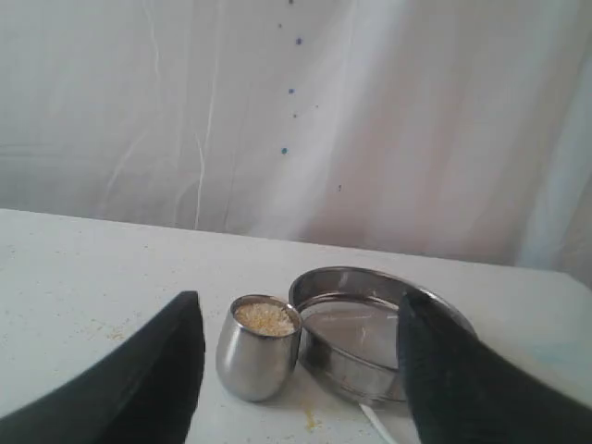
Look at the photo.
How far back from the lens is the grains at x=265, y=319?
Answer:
About 0.415 m.
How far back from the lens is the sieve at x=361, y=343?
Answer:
About 0.528 m.
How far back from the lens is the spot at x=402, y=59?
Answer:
About 0.758 m.
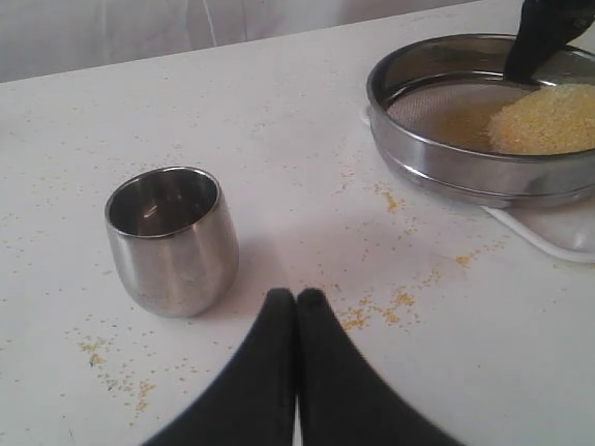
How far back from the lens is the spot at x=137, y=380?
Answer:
About 0.285 m.
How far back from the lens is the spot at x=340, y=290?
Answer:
About 0.325 m.
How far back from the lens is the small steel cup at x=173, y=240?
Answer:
About 0.264 m.
